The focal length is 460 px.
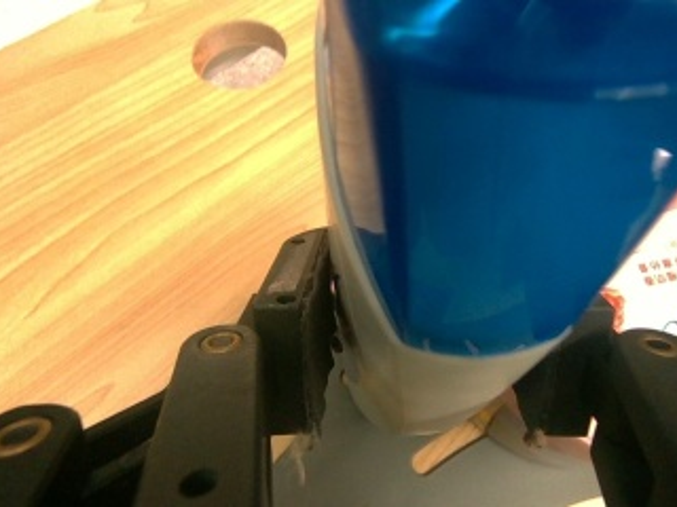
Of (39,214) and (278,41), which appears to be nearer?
(39,214)

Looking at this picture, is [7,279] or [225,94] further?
[225,94]

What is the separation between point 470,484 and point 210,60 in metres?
0.241

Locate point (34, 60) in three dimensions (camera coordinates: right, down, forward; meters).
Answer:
(-0.159, -0.102, 0.251)

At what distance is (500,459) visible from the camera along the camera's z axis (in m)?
0.165

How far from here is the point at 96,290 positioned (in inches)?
7.75

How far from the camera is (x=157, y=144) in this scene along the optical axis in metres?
0.227

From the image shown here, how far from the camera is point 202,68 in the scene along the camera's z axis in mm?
250

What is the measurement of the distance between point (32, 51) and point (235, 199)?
14.8cm

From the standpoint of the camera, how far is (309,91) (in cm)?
23.8

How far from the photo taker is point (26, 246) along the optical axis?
206 millimetres

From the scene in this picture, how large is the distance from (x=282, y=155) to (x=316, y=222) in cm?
4.0

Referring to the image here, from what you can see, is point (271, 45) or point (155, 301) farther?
point (271, 45)

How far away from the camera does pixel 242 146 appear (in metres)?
0.224

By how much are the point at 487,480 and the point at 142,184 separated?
0.629 ft

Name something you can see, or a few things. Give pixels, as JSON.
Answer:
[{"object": "blue bottle", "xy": [491, 180]}]

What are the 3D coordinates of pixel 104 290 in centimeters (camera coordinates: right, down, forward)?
(-9.6, 1.5, 19.7)

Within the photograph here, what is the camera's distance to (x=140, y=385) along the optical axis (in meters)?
0.180
